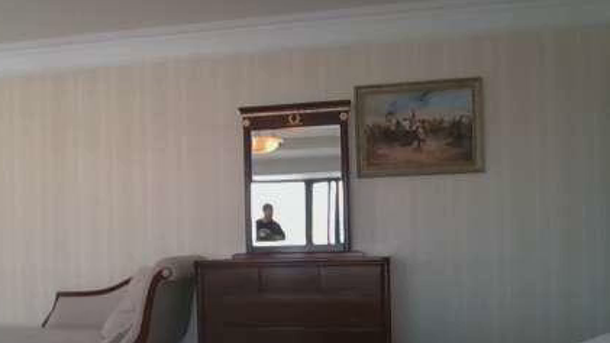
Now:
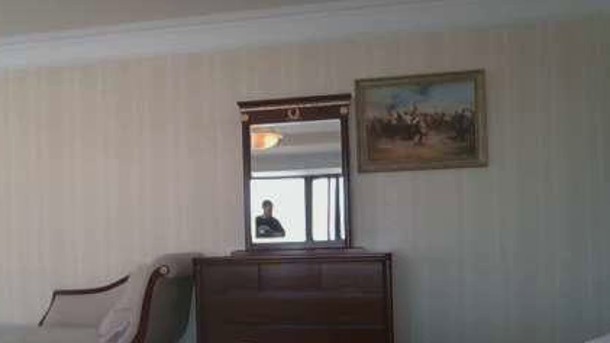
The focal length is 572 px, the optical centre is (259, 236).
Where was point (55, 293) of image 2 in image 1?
[58, 294]
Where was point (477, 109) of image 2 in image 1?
[475, 116]
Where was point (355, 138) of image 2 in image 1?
[354, 143]
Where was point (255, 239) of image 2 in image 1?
[256, 242]
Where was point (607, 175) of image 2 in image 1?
[602, 181]
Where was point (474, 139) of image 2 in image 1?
[471, 145]
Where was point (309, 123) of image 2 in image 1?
[309, 129]
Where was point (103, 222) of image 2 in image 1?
[106, 224]
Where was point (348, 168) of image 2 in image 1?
[347, 173]
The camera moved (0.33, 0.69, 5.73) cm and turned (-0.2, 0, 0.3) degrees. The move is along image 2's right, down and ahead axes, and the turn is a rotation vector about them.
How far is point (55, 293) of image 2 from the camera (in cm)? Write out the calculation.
Match in image 1: (58, 294)
Lens distortion: small
With the camera's turn undone = (58, 294) rotated by (0.2, 0, -0.3) degrees = (58, 293)
Disparity in x = 58 - 55 = 3 px, too small to triangulate
Estimated depth ≈ 398.1 cm
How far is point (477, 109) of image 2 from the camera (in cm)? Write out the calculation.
Match in image 1: (475, 116)
Lens distortion: small
With the camera's turn undone = (475, 116) rotated by (0.2, 0, -0.3) degrees = (475, 113)
Disparity in y = 113 - 109 = 4 px, too small to triangulate
Estimated depth ≈ 350.7 cm
